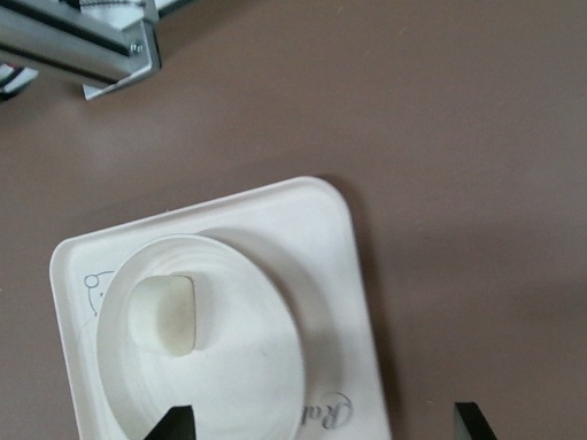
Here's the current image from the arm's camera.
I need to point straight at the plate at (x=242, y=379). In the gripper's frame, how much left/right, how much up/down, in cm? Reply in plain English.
The in-plane displacement from the gripper axis to the plate at (x=242, y=379) amounts to 7.4 centimetres to the left and 6.2 centimetres down.
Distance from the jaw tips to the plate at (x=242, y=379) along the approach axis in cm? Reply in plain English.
The gripper's remaining advance to be level with the plate at (x=242, y=379) is 17.6 centimetres.
